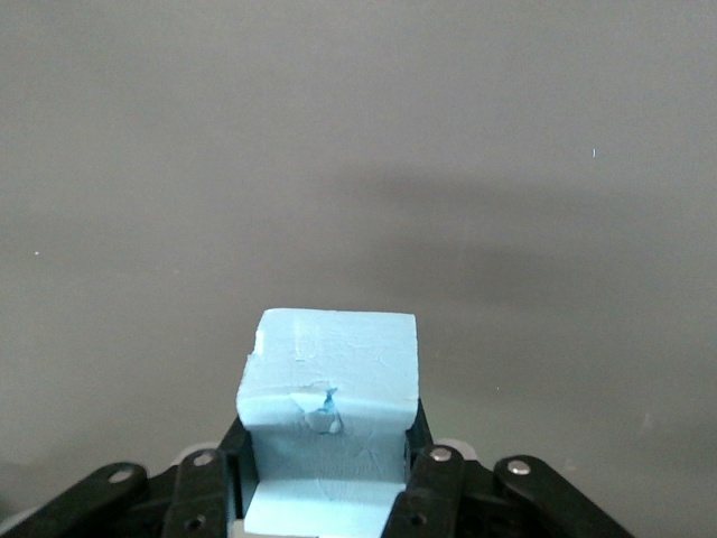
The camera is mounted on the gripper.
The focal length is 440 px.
Query: Point to the block. Format: JSON
Result: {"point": [329, 370]}
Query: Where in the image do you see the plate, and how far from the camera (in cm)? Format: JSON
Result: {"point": null, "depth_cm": null}
